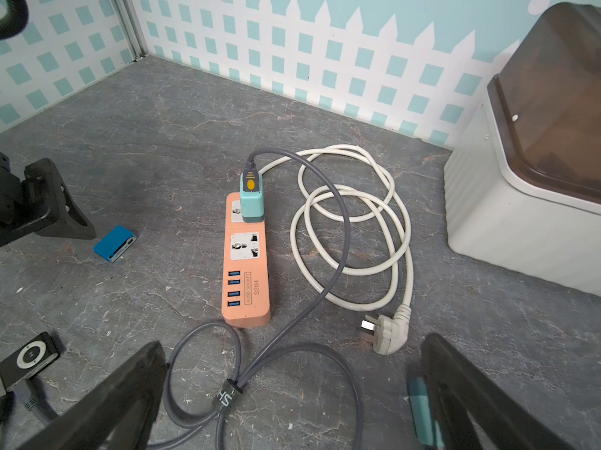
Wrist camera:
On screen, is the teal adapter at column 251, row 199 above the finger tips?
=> yes
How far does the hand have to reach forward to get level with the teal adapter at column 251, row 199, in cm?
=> 19.9
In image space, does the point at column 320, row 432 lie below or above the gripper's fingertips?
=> below
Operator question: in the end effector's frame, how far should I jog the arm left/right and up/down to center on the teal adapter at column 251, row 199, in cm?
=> left: 4.3, then down: 2.1
